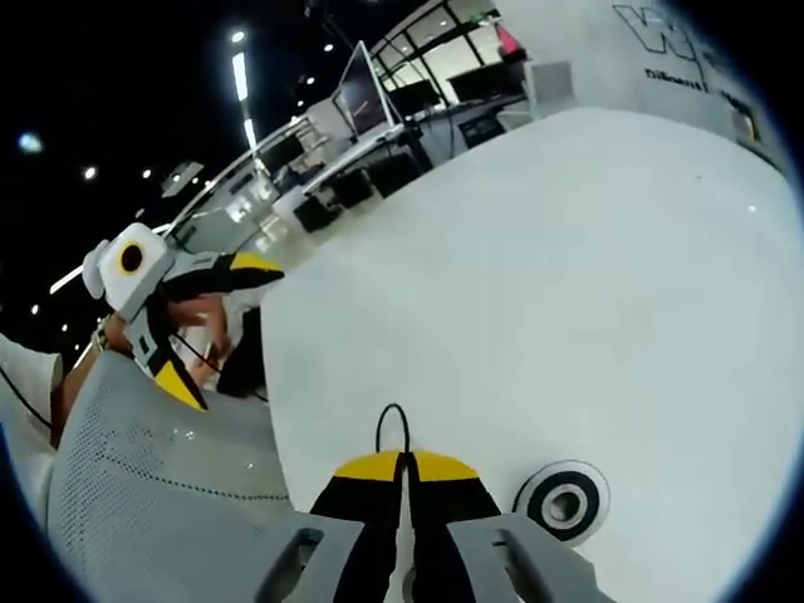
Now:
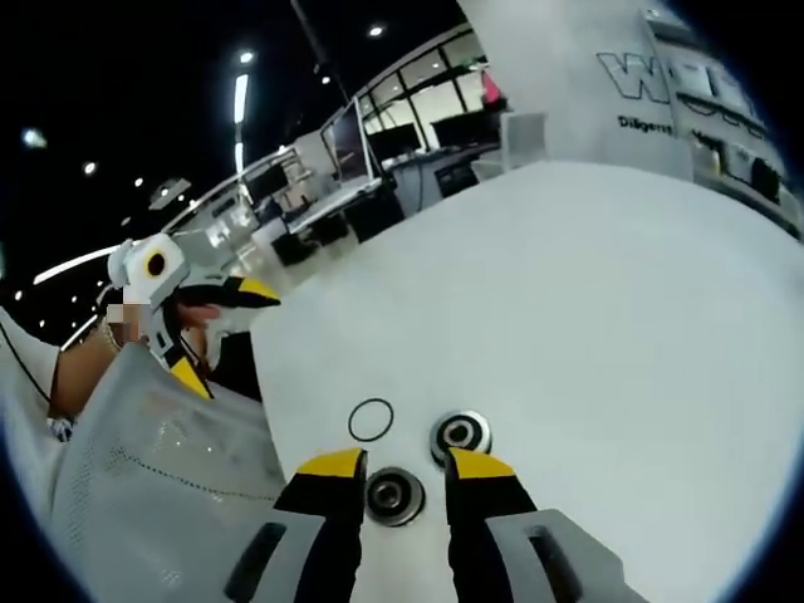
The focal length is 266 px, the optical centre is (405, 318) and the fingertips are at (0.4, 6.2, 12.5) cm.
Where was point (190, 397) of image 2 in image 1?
[178, 409]
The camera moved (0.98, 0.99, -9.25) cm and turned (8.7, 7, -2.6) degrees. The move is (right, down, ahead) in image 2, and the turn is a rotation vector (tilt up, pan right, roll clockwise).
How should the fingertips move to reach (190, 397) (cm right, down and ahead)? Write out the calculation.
Match in image 1: (178, 409)
Lens distortion: too large to triangulate
Depth by eye ~ 21.2 cm
Right of the camera ~ -23.8 cm
Down from the camera ~ 8.7 cm
Offset = (right, down, depth) - fingertips = (-23.8, 8.7, 21.2) - (0.4, 6.2, 12.5) = (-24.2, 2.5, 8.7) cm
Between the fingers? no
